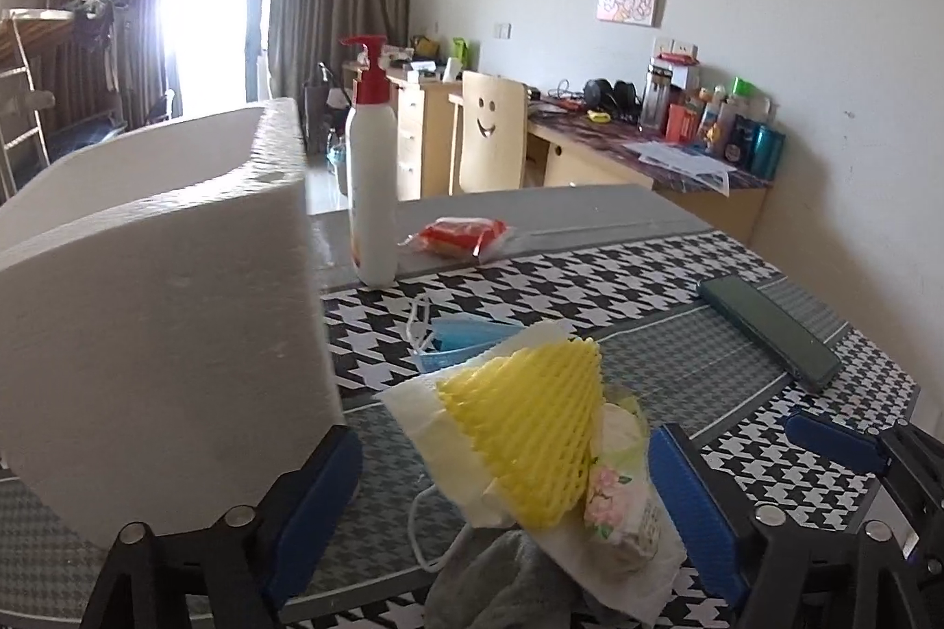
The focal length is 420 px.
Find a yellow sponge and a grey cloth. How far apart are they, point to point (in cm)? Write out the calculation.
Yellow sponge: pixel (529, 410), depth ≈ 16.1 cm
Grey cloth: pixel (499, 584), depth ≈ 14.3 cm
Offset across the image ≈ 7.0 cm
Depth offset = 16.1 - 14.3 = 1.8 cm
Distance = sqrt(offset across the image^2 + depth offset^2) = sqrt(7.0^2 + 1.8^2) = 7.2 cm
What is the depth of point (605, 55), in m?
1.39
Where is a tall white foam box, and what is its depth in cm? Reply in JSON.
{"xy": [141, 351], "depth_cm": 8.9}
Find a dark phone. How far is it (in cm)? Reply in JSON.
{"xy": [807, 358], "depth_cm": 30.5}
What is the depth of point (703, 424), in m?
0.25
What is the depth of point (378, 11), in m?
2.78
